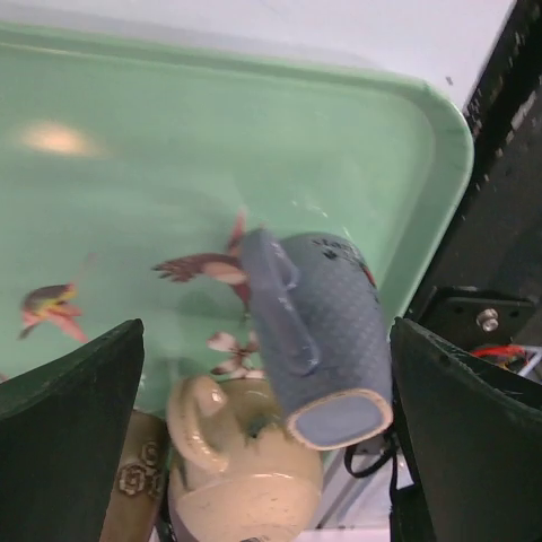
**Question:** How far apart sideways are the gripper tips and the grey-blue mug, and in what direction, in cm? Answer in a sentence.
**Answer:** I'd say 2 cm right.

**Question:** gripper to the cream pot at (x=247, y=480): go left or go right? Tell me briefly.
**Answer:** Left for the cream pot.

